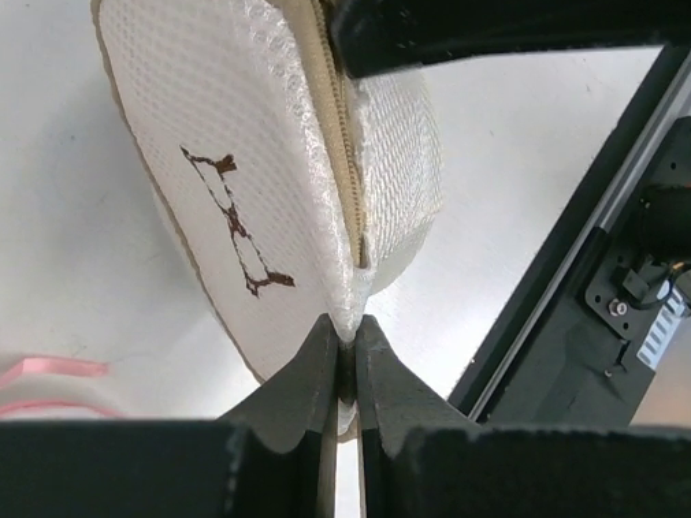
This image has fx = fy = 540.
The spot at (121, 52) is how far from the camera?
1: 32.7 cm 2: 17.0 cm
2
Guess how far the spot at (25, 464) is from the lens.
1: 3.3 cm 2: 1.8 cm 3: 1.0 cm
1
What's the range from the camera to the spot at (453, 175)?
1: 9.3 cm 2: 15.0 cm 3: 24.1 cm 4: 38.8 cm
4
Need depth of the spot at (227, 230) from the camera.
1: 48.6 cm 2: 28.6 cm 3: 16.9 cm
3
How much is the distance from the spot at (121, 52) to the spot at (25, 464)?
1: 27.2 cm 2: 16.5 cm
2
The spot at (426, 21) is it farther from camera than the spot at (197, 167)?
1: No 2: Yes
1
